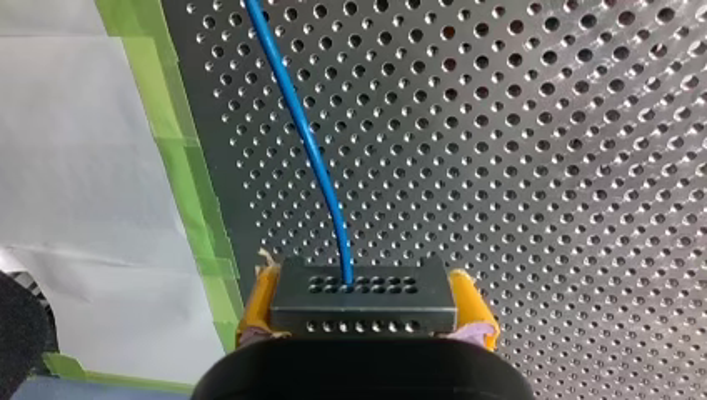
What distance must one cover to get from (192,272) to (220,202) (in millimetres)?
107

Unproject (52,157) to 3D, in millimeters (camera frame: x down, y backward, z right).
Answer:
(-53, -468, -281)

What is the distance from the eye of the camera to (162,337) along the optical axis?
0.592 meters

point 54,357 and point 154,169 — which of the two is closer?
point 154,169

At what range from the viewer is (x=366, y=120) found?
366 mm

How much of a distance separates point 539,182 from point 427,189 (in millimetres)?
80

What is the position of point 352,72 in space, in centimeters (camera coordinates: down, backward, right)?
(-9.7, -34.4, -0.2)

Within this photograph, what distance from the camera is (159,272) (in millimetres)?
524

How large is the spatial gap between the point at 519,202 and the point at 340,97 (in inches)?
6.02

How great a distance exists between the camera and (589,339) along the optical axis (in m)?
0.442

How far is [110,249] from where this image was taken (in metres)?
0.528

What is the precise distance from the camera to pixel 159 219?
476 mm

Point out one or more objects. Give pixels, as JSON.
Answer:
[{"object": "connector", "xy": [362, 294]}]

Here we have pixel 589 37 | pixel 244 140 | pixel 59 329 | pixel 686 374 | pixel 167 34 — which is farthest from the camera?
pixel 59 329

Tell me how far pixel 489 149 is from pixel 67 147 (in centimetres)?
36.8

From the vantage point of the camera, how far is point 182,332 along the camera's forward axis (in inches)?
22.61

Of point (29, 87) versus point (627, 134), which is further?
point (29, 87)

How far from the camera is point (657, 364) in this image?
17.23 inches
